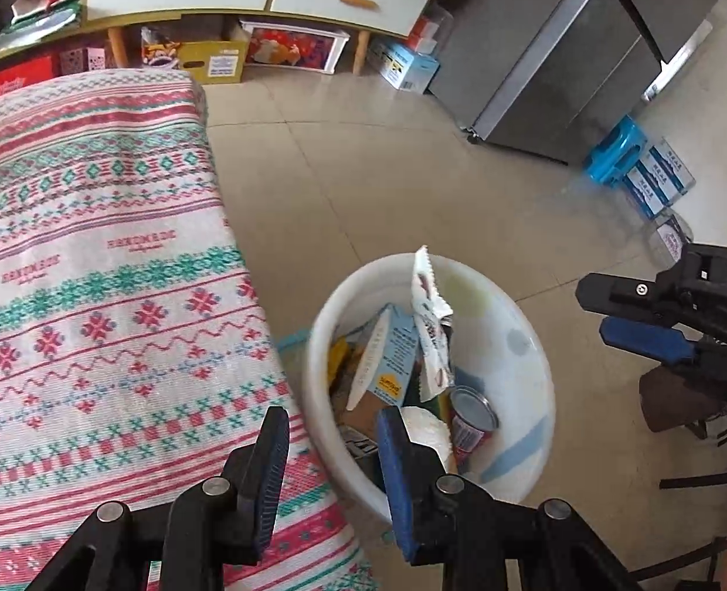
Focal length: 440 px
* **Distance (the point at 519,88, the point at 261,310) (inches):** 44
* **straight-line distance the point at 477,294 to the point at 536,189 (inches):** 45
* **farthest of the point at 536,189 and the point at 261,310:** point at 536,189
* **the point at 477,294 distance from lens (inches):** 11
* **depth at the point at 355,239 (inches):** 27
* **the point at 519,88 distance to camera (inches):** 36
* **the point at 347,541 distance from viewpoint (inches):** 6
